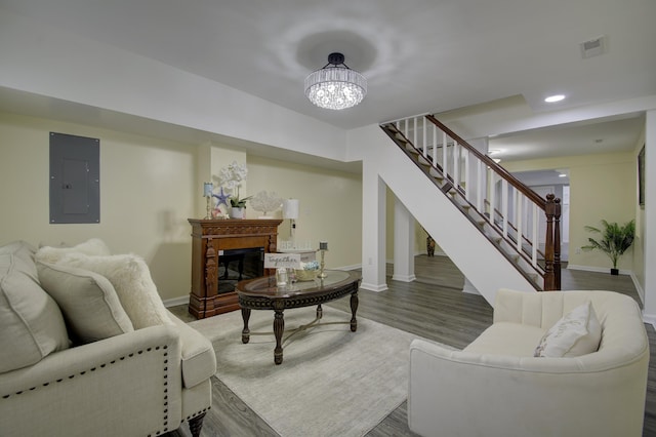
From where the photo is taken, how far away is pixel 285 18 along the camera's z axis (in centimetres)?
223

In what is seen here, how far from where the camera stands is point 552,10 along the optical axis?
2.09 metres

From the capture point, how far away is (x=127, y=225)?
347 cm

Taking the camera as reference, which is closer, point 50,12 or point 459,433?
point 459,433

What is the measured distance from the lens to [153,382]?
132cm

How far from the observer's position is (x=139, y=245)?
3.57 metres

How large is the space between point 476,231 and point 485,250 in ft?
0.81

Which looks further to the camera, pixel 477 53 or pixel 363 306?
pixel 363 306

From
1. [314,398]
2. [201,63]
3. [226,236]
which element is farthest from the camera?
[226,236]

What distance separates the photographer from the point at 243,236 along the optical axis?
3764 millimetres

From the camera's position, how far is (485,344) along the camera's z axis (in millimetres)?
1702

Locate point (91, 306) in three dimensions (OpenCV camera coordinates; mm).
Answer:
(-1018, 378, 1263)

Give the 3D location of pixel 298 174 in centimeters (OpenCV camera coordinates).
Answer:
(-54, -80, 538)

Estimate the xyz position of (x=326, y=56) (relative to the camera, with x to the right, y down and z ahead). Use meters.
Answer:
(-0.01, -1.51, 2.74)

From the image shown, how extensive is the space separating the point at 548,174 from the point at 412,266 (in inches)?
213

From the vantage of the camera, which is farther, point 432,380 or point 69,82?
point 69,82

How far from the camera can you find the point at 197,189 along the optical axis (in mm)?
4043

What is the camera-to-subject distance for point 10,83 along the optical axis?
2268 millimetres

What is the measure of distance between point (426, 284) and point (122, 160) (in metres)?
4.85

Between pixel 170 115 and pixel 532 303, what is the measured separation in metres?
3.67

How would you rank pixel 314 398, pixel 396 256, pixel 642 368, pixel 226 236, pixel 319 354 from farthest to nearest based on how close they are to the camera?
pixel 396 256, pixel 226 236, pixel 319 354, pixel 314 398, pixel 642 368

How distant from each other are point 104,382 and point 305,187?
14.8 feet

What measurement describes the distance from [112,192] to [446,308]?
429 cm
